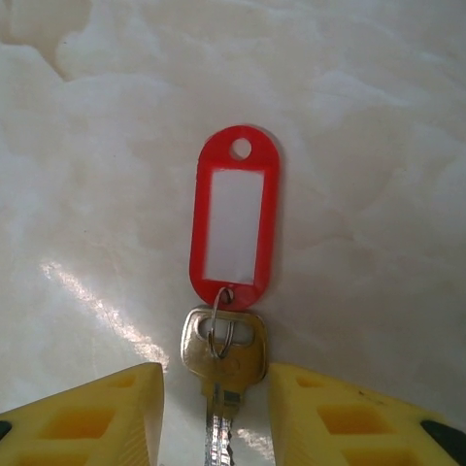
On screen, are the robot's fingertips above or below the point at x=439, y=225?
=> below
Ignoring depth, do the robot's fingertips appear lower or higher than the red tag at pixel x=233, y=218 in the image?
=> lower
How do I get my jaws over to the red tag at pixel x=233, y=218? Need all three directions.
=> right: 0.5 centimeters, up: 3.2 centimeters and forward: 2.7 centimeters
